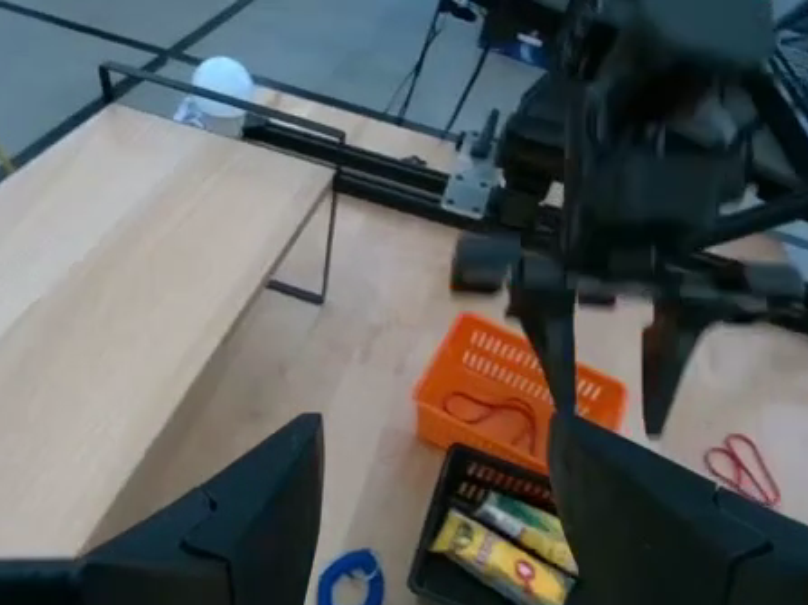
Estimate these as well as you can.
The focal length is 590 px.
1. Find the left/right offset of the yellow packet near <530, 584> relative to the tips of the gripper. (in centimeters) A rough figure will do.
It comes to 9 cm to the right.
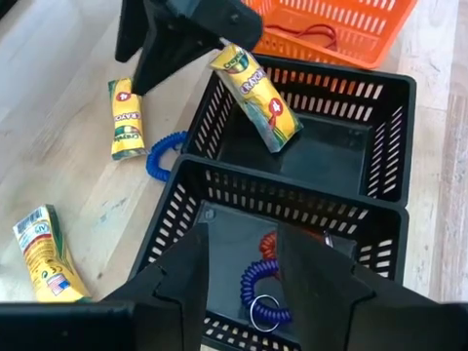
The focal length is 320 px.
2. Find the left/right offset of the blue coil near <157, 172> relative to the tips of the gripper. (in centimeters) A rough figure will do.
It comes to 6 cm to the left.
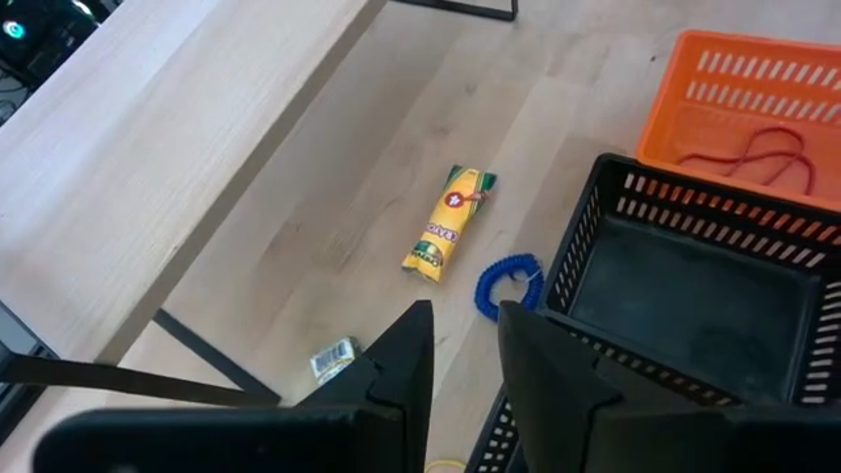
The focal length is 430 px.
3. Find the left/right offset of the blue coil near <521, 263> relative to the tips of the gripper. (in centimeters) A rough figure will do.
It comes to 6 cm to the right.
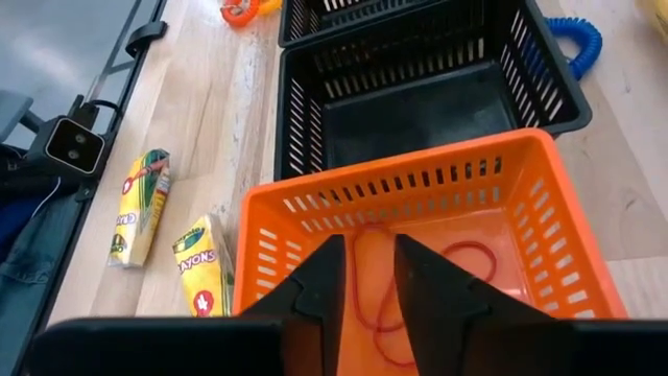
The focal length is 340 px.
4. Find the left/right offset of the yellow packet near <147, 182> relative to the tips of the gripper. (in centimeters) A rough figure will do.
It comes to 16 cm to the left.
